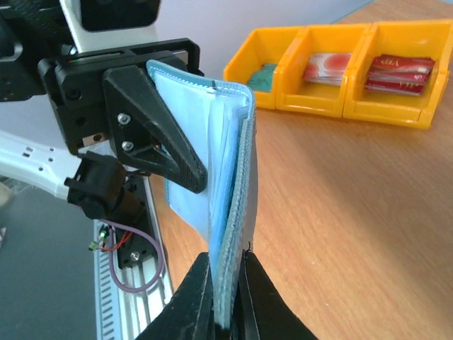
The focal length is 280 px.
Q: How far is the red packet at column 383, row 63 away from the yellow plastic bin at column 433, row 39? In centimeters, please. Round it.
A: 7 centimeters
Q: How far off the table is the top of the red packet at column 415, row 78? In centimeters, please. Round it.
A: 3 centimeters
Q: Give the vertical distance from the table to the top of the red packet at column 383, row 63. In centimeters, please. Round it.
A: 3 centimeters
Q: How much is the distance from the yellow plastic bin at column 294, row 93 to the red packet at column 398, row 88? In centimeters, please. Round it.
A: 17 centimeters
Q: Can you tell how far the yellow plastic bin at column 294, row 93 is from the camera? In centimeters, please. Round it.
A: 53 centimeters
